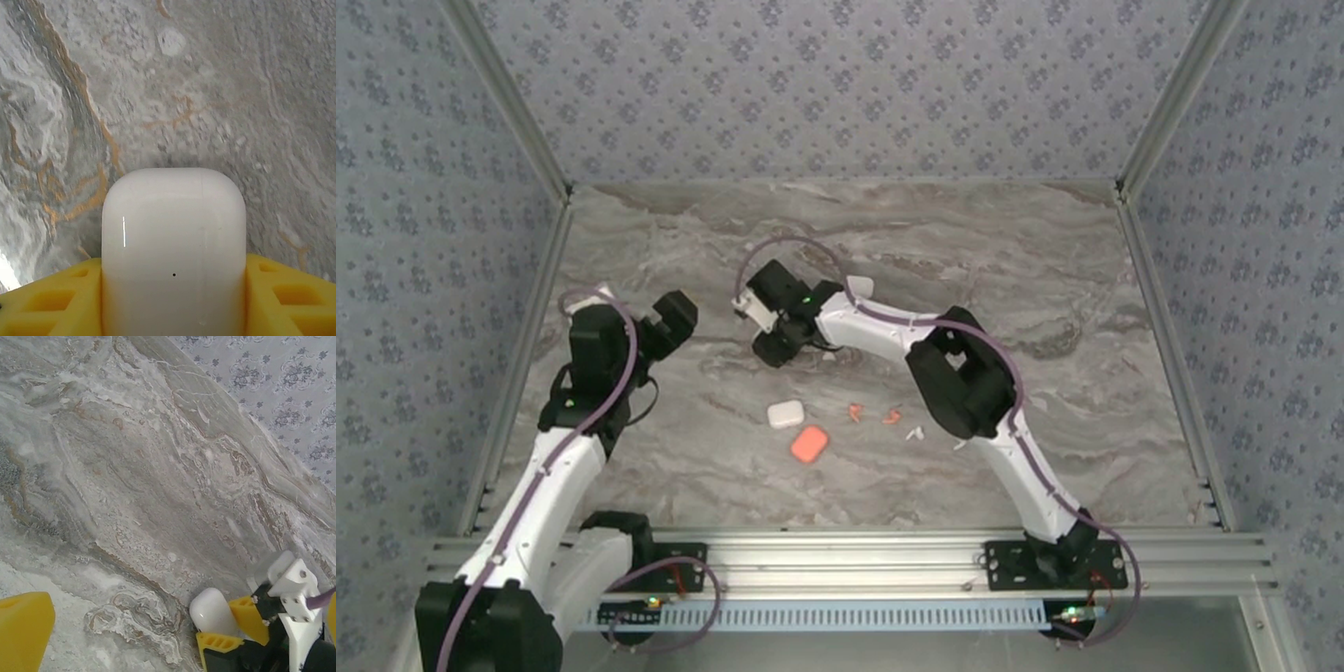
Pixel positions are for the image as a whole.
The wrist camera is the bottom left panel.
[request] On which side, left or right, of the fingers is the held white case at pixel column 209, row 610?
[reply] Right, that's it.
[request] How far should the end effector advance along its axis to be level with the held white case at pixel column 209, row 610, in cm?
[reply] 13.5 centimetres along the approach axis.
